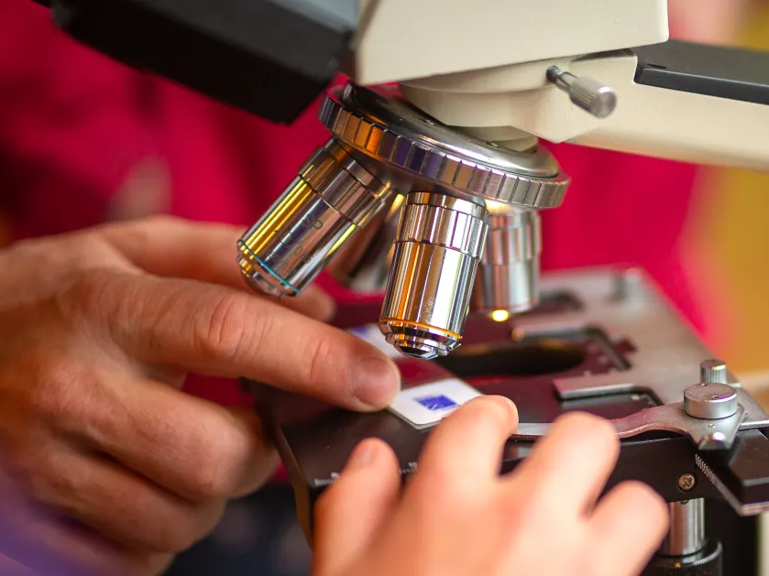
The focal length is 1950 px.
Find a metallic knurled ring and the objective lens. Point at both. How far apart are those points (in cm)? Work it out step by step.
Metallic knurled ring: pixel (439, 150), depth: about 46.8 cm
Objective lens: pixel (433, 273), depth: about 47.3 cm
Difference in the image plane: about 2.9 cm
Depth difference = 47.3 - 46.8 = 0.5 cm
Total distance = sqrt(difference in the image plane^2 + depth difference^2) = sqrt(2.9^2 + 0.5^2) = 2.9 cm
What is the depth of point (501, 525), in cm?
41.6
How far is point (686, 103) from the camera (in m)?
0.497
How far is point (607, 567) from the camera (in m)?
0.421
